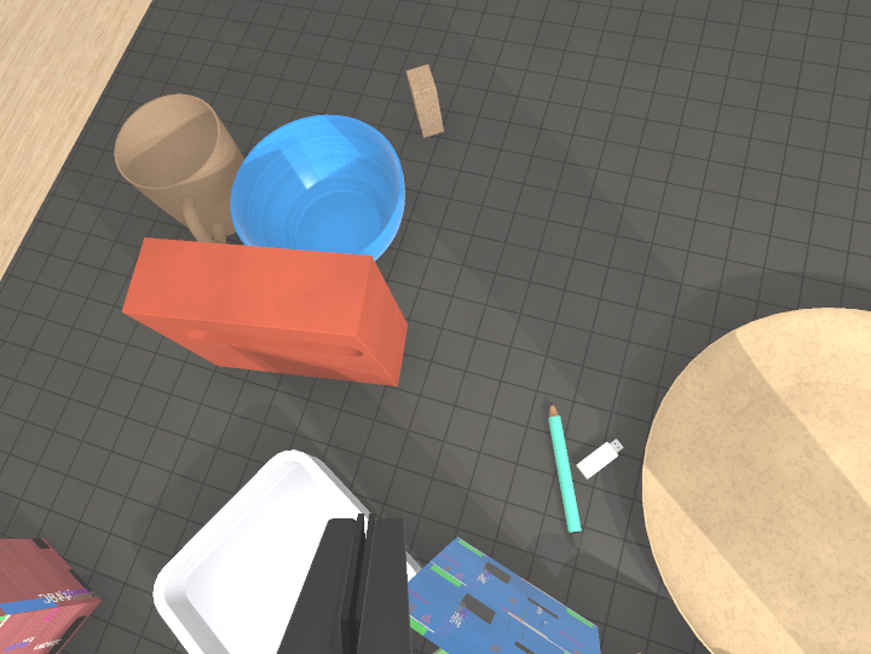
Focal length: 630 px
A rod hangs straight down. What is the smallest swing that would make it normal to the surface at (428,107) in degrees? 90 degrees
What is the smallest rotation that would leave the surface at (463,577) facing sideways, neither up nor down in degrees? 10 degrees
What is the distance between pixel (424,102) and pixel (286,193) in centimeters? 14.1 cm
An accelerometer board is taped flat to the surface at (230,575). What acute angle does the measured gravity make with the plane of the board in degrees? 90 degrees
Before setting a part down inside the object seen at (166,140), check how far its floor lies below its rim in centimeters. 9.1 cm
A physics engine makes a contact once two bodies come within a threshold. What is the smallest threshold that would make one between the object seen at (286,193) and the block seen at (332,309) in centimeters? 1.0 cm
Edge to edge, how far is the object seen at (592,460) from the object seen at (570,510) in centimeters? 0.5 cm
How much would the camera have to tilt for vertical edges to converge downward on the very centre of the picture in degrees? 20 degrees
